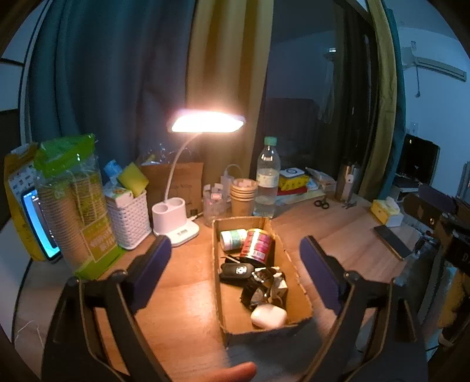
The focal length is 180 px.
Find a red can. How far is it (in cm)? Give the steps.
Pixel: (257, 246)
Edge pixels: (243, 243), (269, 249)
Apparent span = √((269 - 243)² + (249 - 243)²) = 27 px
Actual span ≈ 5.1 cm
Distance = focal length × actual span / apparent span = 180 × 5.1 / 27 = 34.0 cm
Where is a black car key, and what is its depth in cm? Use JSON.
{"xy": [232, 271], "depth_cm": 30.5}
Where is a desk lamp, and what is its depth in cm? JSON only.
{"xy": [170, 220], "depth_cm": 41.0}
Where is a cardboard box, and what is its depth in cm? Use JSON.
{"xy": [235, 324], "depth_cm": 22.8}
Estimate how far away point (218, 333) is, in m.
0.212
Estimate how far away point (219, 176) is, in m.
0.612
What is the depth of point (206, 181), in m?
0.618
